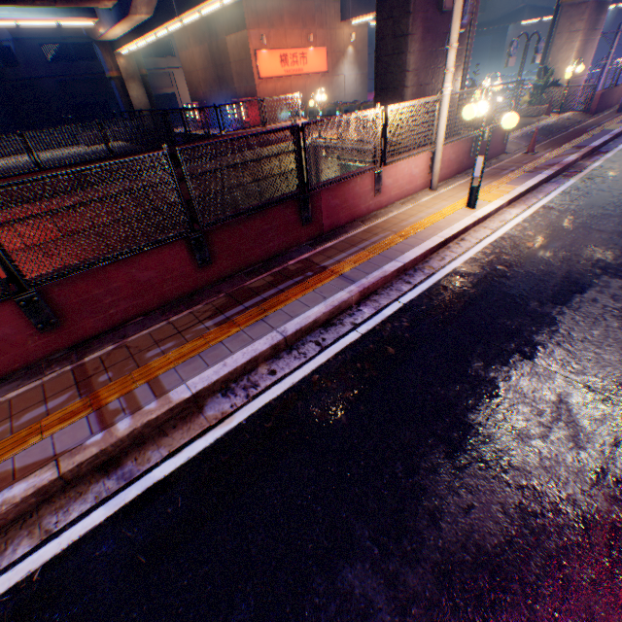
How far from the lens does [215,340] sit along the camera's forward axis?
4430 millimetres

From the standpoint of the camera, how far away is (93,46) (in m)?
34.1

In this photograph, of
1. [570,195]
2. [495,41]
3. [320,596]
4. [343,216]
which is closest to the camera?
[320,596]

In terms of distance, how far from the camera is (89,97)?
116ft

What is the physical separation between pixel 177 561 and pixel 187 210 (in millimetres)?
4354

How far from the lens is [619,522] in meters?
2.47

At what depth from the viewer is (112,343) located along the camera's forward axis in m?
4.59

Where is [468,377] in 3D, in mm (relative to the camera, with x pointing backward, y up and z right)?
(-3756, -804, 1907)

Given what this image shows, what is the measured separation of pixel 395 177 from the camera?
7.84m

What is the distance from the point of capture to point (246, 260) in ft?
19.5

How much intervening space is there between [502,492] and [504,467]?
0.24m

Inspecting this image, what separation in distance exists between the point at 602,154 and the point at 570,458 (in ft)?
43.7

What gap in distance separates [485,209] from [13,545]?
9380 millimetres

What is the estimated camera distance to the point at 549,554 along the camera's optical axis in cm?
236

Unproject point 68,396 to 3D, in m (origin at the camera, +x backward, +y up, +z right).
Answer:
(-3.84, -1.05, -3.00)

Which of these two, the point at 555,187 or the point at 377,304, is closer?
the point at 377,304

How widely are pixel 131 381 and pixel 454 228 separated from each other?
6.59 m

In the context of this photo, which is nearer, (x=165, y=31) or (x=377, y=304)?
(x=377, y=304)

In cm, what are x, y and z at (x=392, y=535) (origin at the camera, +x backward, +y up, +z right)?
(-255, -184, 67)

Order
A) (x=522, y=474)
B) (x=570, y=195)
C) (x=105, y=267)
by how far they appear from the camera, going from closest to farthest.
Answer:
(x=522, y=474), (x=105, y=267), (x=570, y=195)

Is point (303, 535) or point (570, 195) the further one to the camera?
point (570, 195)

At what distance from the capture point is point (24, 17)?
20.2 m

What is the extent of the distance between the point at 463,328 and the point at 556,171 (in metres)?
8.46
